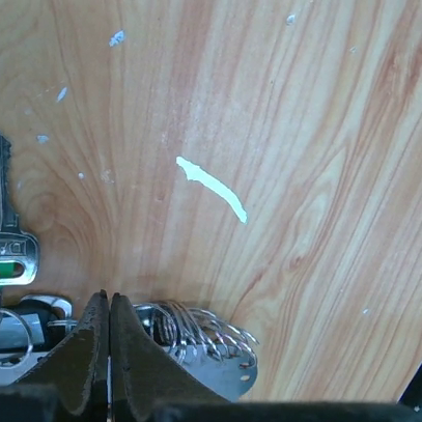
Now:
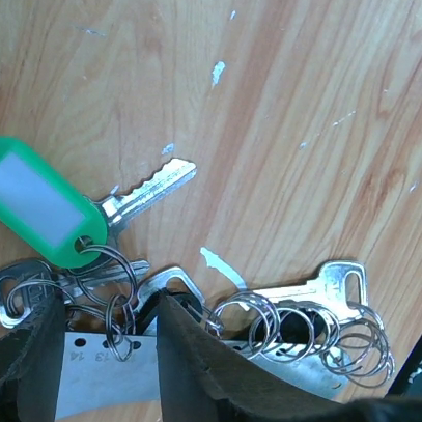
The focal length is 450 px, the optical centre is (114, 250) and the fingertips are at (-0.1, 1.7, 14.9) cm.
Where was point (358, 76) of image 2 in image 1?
out of view
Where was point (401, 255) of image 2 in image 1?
out of view
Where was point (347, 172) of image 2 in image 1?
[359, 50]
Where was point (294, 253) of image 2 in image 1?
[298, 159]
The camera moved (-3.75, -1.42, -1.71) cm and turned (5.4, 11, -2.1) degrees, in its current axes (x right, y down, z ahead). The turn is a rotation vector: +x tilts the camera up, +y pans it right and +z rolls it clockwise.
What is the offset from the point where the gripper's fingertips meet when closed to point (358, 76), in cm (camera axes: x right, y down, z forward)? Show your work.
In image 1: out of view, so can't triangulate
Depth ≈ 14.3 cm
Right of the camera = (x − centre x) × depth ÷ focal length = (358 − 114) × 14.3 ÷ 450 = 7.8 cm
Down from the camera = (y − centre y) × depth ÷ focal length = (76 − 250) × 14.3 ÷ 450 = -5.5 cm
From the fingertips = (right, down, depth) − fingertips = (7.8, -5.5, 14.3) − (-0.1, 1.7, 14.9) = (7.9, -7.2, -0.6) cm
Is that point where the fingertips would close? no
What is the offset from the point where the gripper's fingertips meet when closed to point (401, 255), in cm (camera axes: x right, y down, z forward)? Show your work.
In image 1: out of view, so can't triangulate
Depth ≈ 18.2 cm
Right of the camera = (x − centre x) × depth ÷ focal length = (401 − 114) × 18.2 ÷ 450 = 11.6 cm
Down from the camera = (y − centre y) × depth ÷ focal length = (255 − 250) × 18.2 ÷ 450 = 0.2 cm
From the fingertips = (right, down, depth) − fingertips = (11.6, 0.2, 18.2) − (-0.1, 1.7, 14.9) = (11.7, -1.5, 3.3) cm
Is that point where the fingertips would close? no
